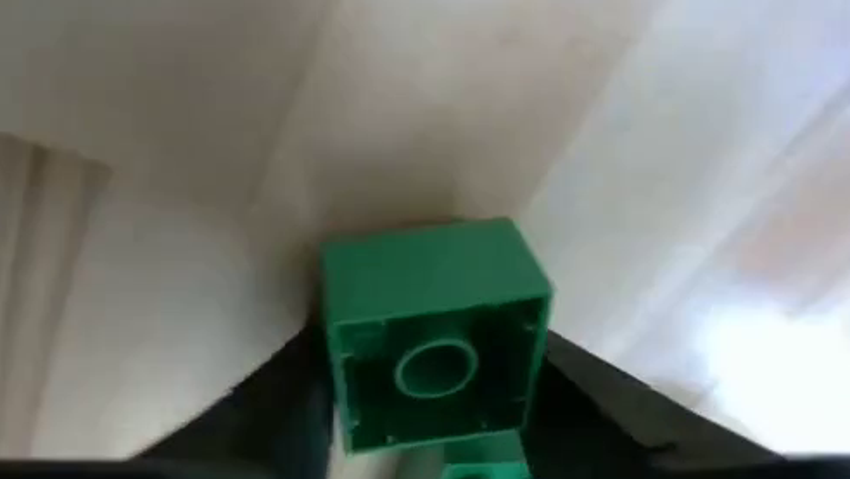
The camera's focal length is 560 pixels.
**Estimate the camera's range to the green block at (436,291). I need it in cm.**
7.5 centimetres

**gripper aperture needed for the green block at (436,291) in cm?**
3.0 centimetres

